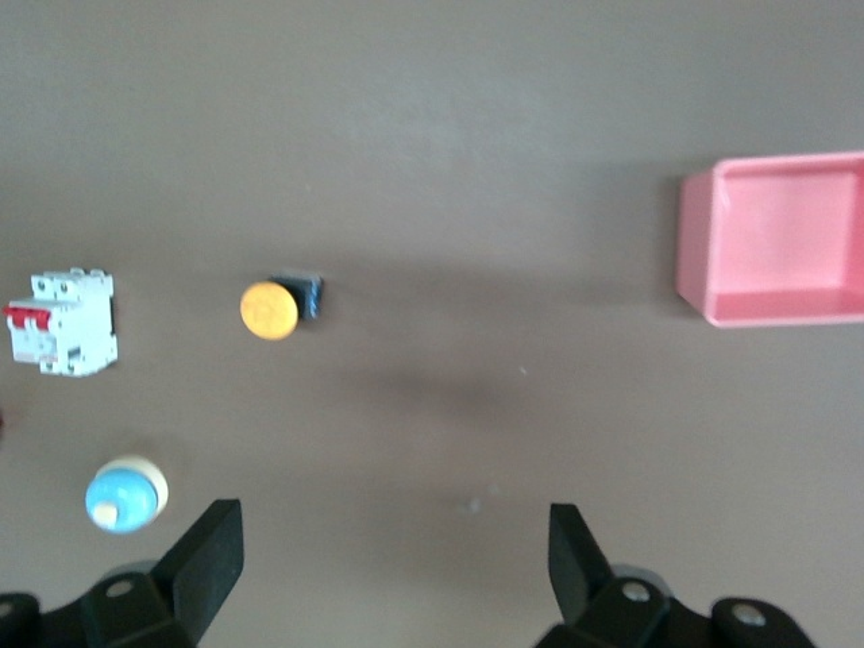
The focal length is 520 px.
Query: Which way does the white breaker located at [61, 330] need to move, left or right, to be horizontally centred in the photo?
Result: right
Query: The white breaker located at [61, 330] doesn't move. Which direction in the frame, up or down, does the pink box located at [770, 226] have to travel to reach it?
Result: down
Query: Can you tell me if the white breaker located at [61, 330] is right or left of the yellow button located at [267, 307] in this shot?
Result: left
